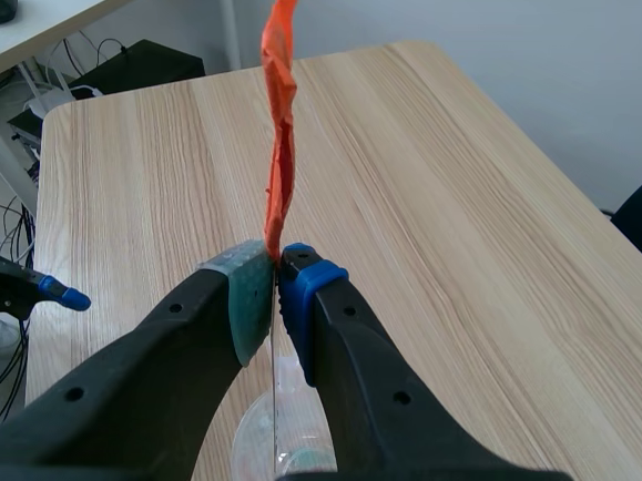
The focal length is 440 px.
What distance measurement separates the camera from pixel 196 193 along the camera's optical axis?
507mm

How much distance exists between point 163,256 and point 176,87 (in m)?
0.31

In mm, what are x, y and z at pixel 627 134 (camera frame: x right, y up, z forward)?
(568, 197, 802)

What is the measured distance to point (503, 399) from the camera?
0.36 meters

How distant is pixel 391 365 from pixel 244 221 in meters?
0.42

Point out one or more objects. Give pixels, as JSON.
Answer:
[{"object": "tag", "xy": [279, 128]}, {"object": "beaker", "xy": [288, 449]}]

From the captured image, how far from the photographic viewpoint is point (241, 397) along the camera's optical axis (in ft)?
1.18

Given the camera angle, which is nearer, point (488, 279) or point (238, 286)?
point (238, 286)

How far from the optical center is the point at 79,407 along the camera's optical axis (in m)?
0.06

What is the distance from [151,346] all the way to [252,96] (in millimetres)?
599

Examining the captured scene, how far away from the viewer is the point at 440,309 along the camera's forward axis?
1.347 feet

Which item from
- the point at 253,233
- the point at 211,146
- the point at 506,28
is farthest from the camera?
the point at 506,28

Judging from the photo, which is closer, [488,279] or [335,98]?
[488,279]

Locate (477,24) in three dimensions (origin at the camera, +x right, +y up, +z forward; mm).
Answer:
(304, 419, 844)

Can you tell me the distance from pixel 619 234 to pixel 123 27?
154.5 centimetres

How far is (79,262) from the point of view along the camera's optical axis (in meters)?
0.45

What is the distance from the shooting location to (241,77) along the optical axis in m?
0.66

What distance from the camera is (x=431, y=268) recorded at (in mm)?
440
